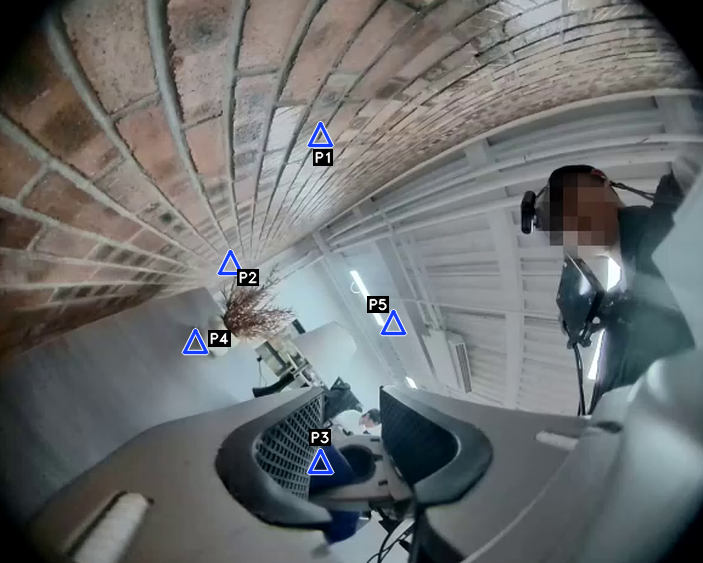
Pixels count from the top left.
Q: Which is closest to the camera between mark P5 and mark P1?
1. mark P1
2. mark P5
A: 1
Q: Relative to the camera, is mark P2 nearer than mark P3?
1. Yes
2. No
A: 2
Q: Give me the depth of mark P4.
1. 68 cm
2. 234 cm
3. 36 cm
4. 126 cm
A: 3
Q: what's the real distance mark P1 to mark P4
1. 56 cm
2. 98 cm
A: 1
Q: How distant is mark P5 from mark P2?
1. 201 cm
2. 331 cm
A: 2
